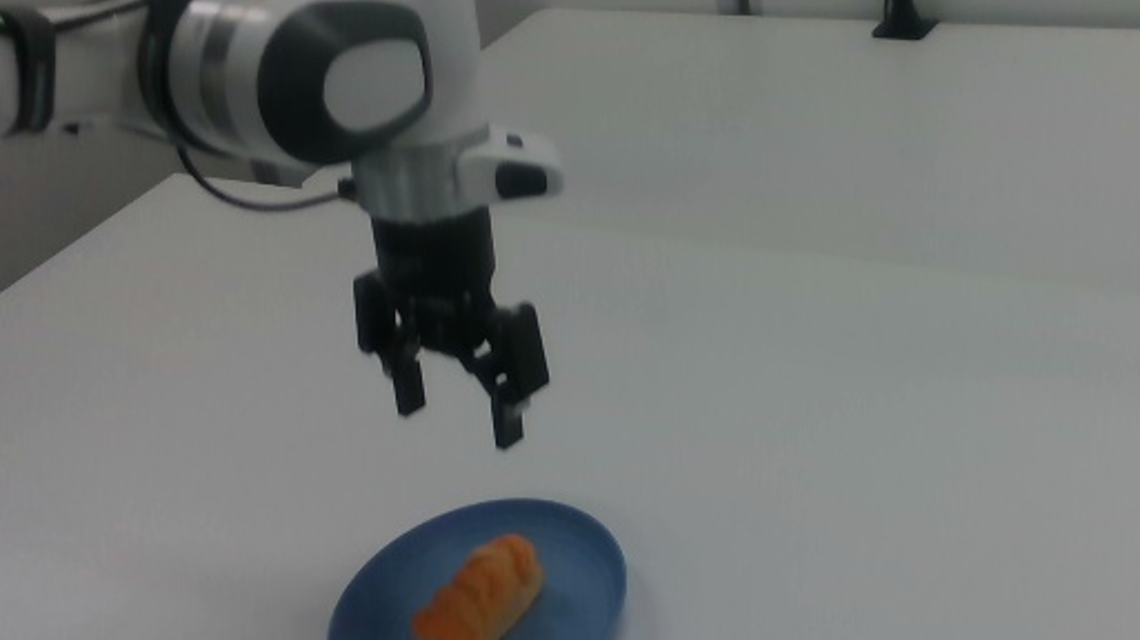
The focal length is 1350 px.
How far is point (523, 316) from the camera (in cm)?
86.6
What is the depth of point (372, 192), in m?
0.826
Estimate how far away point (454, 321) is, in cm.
88.0
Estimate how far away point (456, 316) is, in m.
0.878
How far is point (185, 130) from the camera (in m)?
0.758
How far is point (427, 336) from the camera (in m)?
0.902
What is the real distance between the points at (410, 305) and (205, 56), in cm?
23.2
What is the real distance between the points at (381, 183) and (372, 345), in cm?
16.1
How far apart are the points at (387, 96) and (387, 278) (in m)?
0.154
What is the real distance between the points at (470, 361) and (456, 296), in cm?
4.3
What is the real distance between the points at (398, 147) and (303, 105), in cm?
9.9
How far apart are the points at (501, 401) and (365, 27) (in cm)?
26.6
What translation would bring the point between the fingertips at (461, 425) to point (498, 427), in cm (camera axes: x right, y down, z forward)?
3.3, -0.2, -4.0
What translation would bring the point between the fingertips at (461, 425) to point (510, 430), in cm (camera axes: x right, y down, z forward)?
4.0, 0.0, -3.9
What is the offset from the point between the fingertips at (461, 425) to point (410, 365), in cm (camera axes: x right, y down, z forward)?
-3.7, -4.1, 0.9
